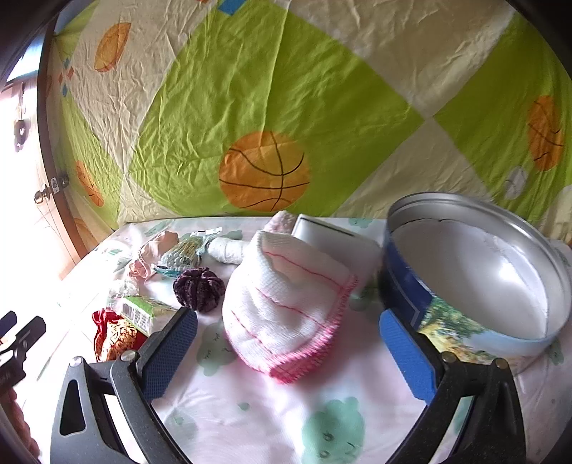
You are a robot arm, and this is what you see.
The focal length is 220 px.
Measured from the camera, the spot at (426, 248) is 26 centimeters away.
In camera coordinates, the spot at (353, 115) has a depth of 24 centimeters.
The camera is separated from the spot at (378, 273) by 23 centimeters.
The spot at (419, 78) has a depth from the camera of 19 centimeters.
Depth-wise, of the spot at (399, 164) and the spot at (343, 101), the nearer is the spot at (343, 101).
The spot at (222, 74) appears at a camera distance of 23 centimeters.
